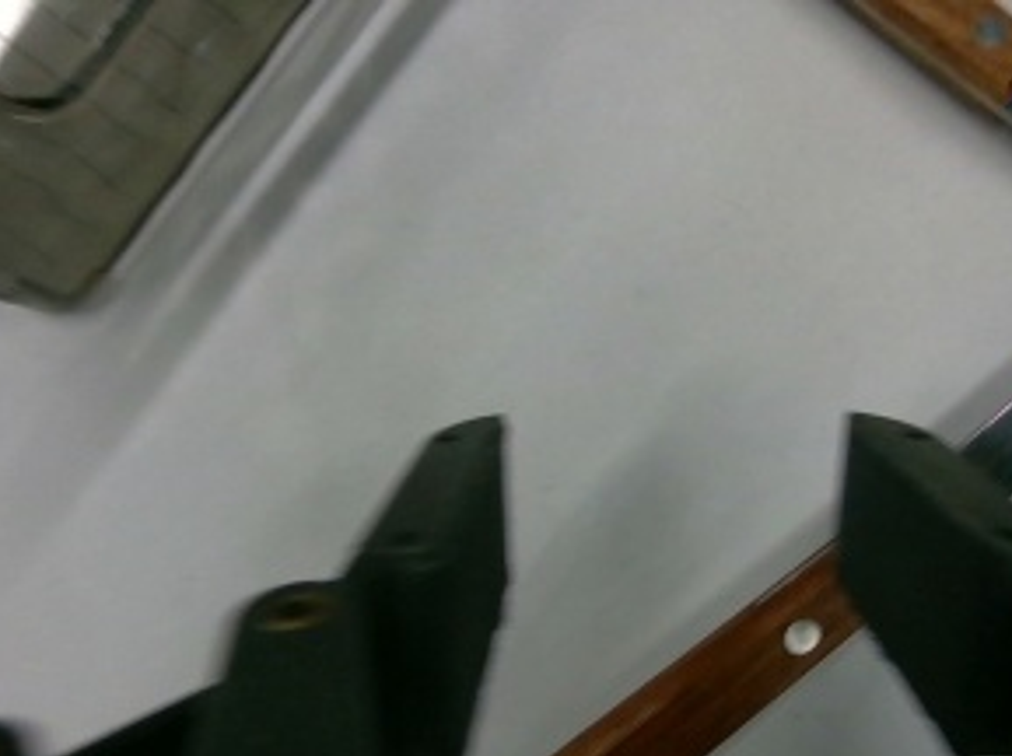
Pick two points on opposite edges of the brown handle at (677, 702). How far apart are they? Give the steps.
Real size ≈ 1.5 cm
Edge pixels: (658, 677), (712, 746)
Size in the image = √((712 − 658)² + (746 − 677)²) = 88 px
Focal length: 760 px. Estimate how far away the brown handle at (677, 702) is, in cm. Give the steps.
Distance = focal length × real size ÷ size in the image = 760 × 1.5 ÷ 88 = 13.0 cm
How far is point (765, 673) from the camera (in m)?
0.134
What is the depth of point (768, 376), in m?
0.140
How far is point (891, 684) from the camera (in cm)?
13.4
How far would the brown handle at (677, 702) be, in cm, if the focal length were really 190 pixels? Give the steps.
Distance = focal length × real size ÷ size in the image = 190 × 1.5 ÷ 88 = 3.2 cm
